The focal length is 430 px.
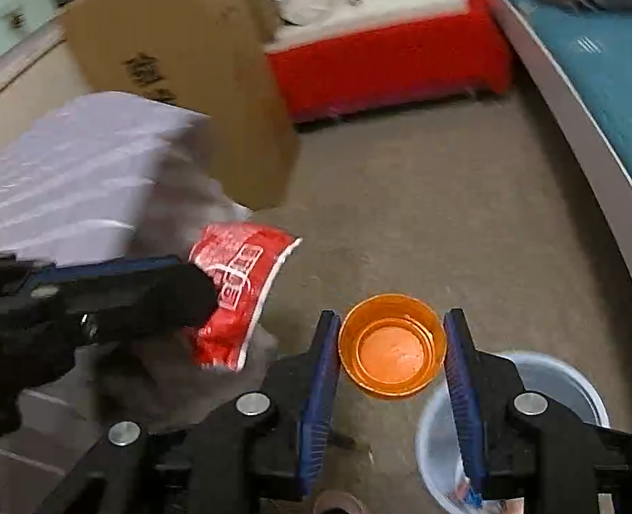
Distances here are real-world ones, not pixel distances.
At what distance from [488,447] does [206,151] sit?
0.319 meters

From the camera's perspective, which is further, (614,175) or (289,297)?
(289,297)

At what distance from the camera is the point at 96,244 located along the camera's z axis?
21.0 centimetres

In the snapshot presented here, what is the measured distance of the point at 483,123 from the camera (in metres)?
1.299

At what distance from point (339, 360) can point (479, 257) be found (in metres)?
0.947

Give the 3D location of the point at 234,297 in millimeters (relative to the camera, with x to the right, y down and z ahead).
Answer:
(-23, 12, 121)

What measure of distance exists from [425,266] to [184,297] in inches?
37.37

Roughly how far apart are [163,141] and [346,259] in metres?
0.873

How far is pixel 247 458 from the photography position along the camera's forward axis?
0.237 ft

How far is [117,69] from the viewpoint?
104.7cm

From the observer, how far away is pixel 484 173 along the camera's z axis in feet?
3.773

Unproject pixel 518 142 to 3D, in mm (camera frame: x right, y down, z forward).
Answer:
(615, -348, 1187)

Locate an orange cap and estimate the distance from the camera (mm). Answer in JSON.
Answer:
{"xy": [394, 356], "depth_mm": 115}

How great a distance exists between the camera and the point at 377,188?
1.253m

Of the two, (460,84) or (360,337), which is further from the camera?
(460,84)

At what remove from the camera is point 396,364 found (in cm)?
11.2

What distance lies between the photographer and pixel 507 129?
1240 millimetres

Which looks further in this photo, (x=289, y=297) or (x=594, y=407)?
(x=289, y=297)
